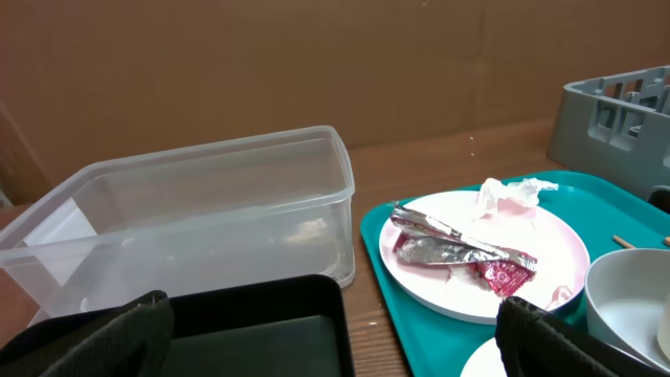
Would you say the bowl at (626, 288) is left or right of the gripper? right
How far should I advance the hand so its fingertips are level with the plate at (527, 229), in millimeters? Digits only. 229
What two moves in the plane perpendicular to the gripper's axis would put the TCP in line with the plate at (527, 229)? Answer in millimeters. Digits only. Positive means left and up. (-200, -122)
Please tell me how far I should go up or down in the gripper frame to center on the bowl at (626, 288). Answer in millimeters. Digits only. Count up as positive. -114
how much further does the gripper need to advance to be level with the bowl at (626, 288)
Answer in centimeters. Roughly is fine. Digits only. 13
